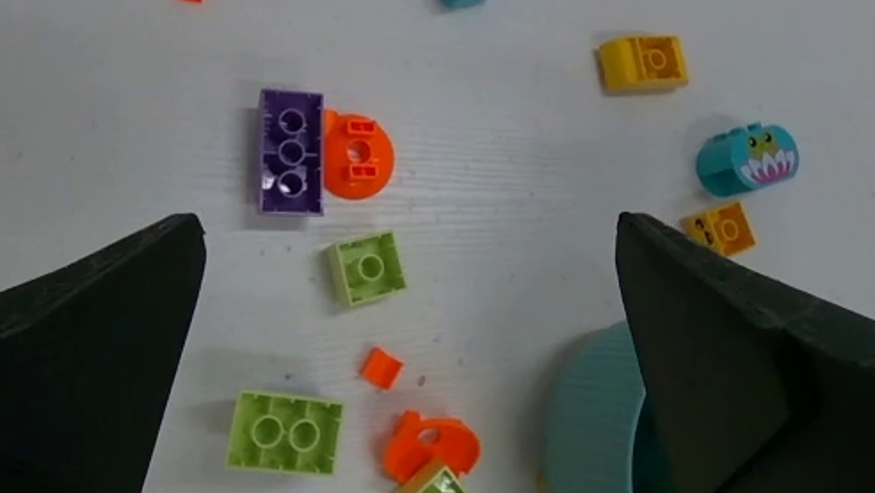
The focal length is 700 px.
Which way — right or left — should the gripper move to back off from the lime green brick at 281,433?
Right
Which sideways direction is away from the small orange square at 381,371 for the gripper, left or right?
Right
